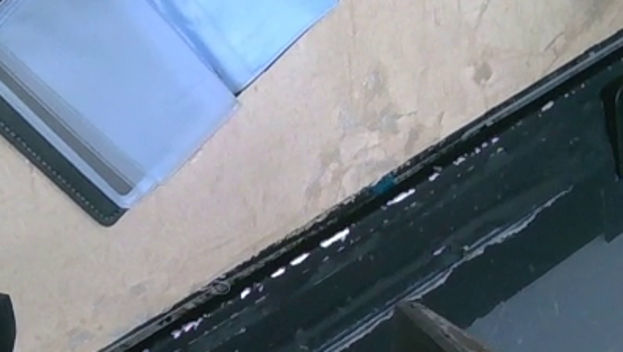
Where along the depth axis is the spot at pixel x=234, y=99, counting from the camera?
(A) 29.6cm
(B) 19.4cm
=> A
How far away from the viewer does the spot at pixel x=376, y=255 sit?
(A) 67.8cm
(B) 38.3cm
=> B
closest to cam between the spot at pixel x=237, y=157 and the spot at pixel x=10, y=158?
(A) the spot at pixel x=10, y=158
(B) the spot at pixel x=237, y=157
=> A
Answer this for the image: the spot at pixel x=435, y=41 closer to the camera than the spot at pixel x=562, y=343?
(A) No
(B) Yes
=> B
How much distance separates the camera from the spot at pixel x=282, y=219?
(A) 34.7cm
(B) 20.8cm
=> A
